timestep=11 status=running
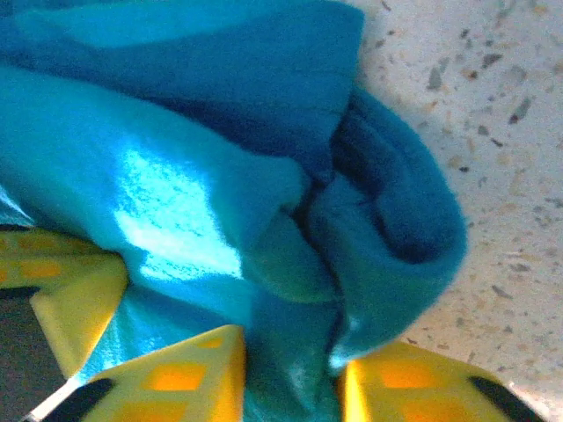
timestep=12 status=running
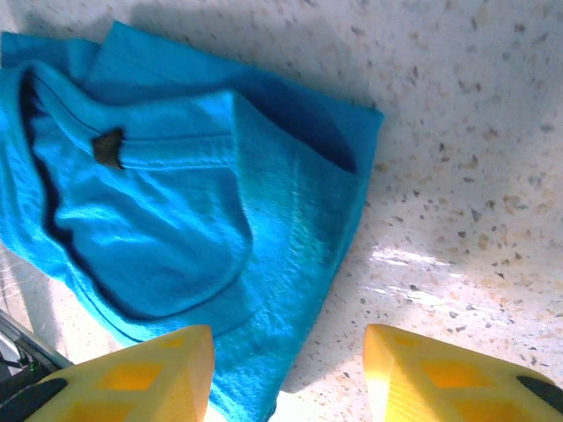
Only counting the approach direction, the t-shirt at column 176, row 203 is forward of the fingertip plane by 5.1 cm.
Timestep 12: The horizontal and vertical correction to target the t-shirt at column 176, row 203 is 4.2 cm to the left and 1.8 cm up.
